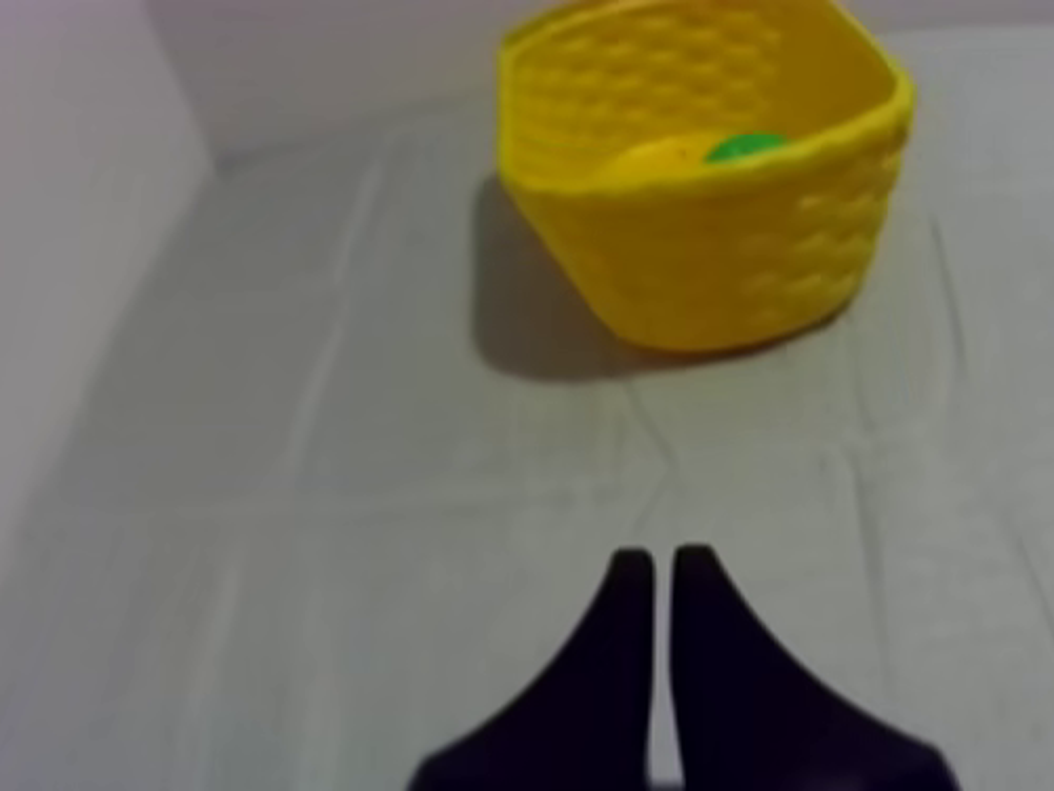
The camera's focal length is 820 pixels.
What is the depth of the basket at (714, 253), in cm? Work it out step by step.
True size ≈ 17.0 cm
Edges: (501, 175), (895, 175)
Size in pixels = 895 - 501 = 394 px
Distance = focal length · true size / size in pixels = 820 · 17.0 / 394 = 35.4 cm
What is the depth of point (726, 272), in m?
0.346
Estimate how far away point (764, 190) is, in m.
0.312
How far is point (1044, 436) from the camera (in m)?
0.334
